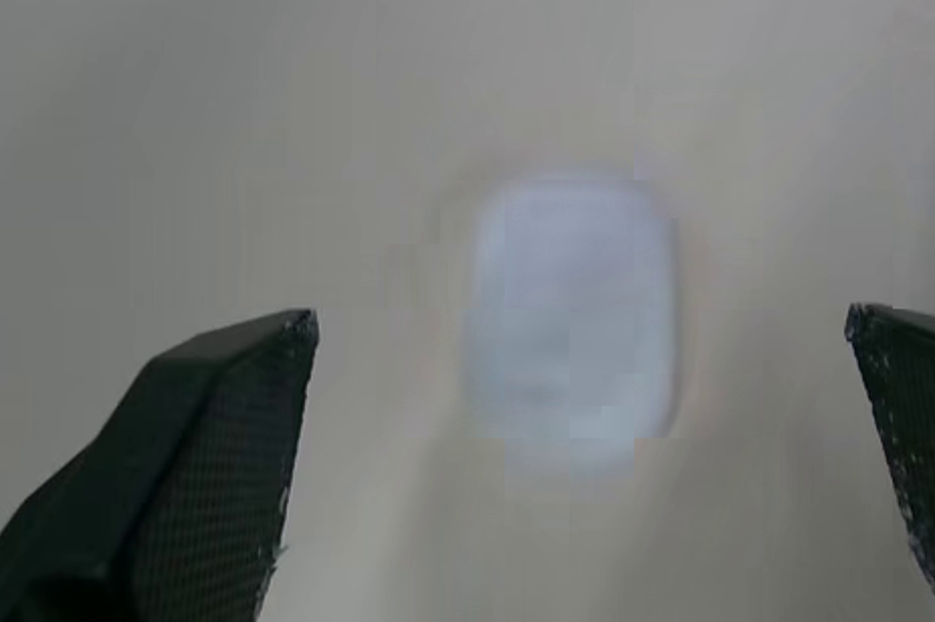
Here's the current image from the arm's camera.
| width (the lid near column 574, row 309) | 3 cm. |
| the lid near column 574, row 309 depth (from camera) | 13 cm. |
